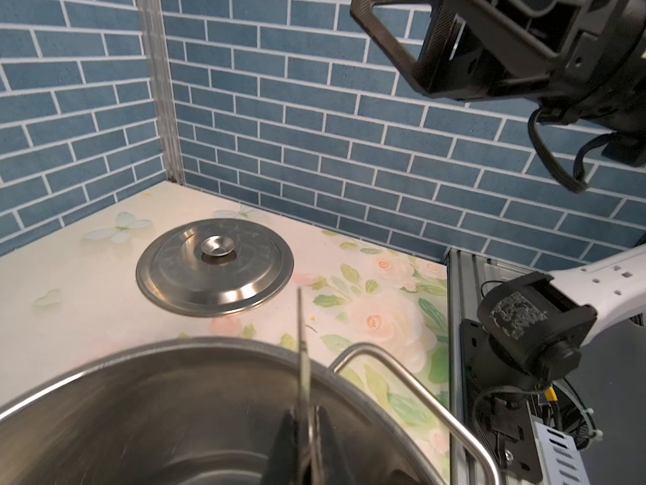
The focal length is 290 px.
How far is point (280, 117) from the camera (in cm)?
61.3
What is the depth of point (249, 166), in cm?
69.7
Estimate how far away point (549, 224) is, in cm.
53.8
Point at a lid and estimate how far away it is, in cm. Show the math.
Location: (217, 264)
Opposite edges: (137, 282), (291, 251)
Size in the image = sqrt((291 - 137)^2 + (282 - 251)^2) = 157 px
Physical size ≈ 25.1 cm
Depth = focal length * physical size / size in the image = 290 * 25.1 / 157 = 46.4 cm
